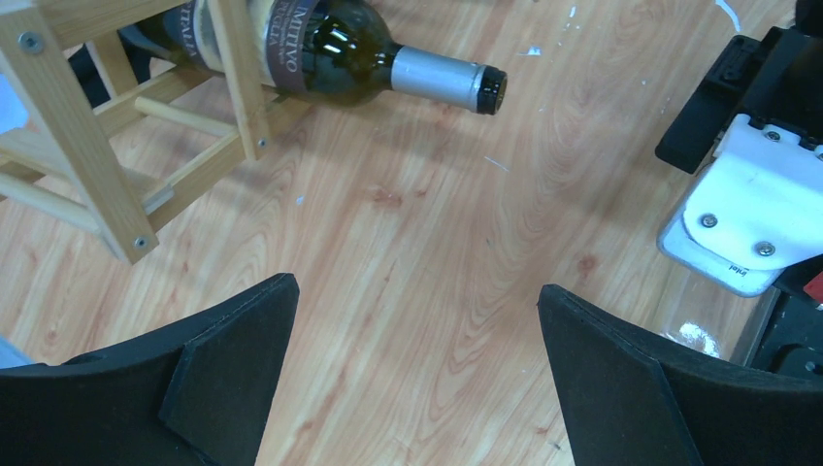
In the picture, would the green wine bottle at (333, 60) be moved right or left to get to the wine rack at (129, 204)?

left

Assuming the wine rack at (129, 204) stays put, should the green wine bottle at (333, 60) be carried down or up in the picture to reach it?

down

